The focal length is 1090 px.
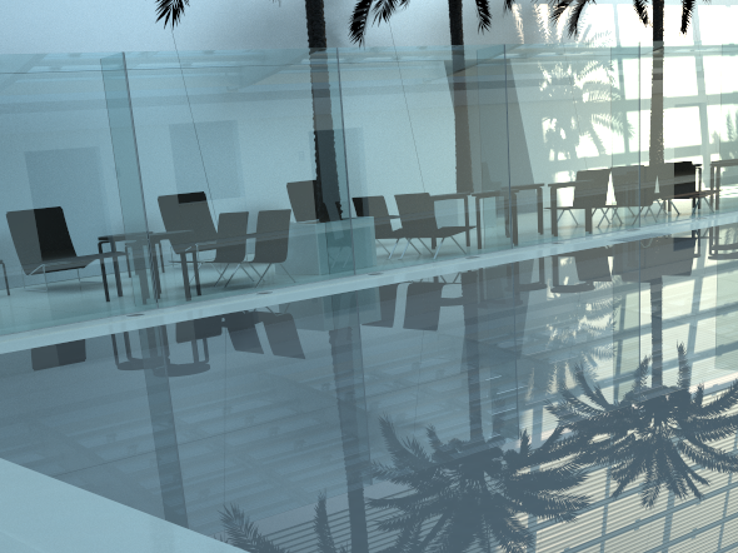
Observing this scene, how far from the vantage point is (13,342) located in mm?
10647

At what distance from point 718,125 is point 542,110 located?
417cm

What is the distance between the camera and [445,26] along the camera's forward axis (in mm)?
24262

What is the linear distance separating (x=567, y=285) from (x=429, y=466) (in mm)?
6690

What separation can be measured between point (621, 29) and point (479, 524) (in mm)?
25233

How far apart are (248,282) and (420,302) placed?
2.72 m

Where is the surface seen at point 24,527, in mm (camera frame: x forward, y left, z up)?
(4388, 1439, -1022)

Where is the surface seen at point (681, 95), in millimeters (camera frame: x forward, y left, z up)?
(18132, -4774, 2662)

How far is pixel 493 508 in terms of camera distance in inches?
167

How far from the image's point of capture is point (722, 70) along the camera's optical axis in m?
18.8

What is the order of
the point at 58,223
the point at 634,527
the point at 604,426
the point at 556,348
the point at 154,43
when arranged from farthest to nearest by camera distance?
the point at 154,43 > the point at 58,223 > the point at 556,348 > the point at 604,426 > the point at 634,527

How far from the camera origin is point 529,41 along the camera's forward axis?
2577 cm

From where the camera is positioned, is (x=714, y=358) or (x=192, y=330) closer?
(x=714, y=358)

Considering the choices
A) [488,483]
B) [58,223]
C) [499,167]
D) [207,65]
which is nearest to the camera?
[488,483]

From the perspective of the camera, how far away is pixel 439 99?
1488 centimetres

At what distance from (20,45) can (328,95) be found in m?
6.97

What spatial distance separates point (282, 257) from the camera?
1332 centimetres

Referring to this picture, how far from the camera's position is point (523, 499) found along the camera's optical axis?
4.32 metres

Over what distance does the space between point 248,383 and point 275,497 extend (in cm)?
285

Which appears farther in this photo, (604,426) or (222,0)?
(222,0)

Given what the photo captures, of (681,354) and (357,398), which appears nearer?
(357,398)

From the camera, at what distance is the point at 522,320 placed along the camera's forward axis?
9.23 m

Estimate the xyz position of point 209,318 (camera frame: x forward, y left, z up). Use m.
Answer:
(11.34, 1.64, -0.42)
